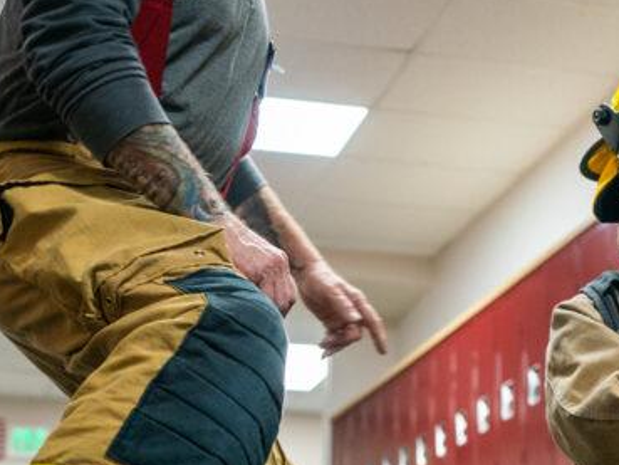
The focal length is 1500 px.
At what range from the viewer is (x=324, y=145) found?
738 cm

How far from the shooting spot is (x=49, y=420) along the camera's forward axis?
43.5ft

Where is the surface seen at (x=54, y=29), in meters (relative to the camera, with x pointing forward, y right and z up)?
(1.63, -0.27, 0.21)

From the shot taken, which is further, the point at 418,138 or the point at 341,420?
the point at 341,420

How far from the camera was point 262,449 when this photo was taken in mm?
1518

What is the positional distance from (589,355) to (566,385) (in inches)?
2.2

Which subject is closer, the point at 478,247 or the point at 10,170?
the point at 10,170

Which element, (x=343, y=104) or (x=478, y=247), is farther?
(x=478, y=247)

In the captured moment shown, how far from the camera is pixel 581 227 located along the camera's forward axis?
5544 mm

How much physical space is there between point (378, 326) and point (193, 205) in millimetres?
464

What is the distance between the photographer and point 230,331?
4.92 ft

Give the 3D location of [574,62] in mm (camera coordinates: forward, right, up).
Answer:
(6361, 1132, 725)

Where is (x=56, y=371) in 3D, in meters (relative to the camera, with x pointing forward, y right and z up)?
(1.80, -0.30, -0.17)

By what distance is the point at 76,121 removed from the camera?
5.31ft

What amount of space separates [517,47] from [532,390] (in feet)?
4.73

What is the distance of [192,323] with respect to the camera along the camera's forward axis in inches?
58.7

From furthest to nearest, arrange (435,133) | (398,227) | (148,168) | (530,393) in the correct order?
(398,227), (435,133), (530,393), (148,168)

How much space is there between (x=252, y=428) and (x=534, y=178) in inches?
244

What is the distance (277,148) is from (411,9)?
1.68 metres

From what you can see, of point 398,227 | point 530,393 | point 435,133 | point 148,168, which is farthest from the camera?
point 398,227

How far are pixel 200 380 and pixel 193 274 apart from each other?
0.46 feet

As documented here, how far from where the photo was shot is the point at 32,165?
173 centimetres

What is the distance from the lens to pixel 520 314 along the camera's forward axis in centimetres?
614
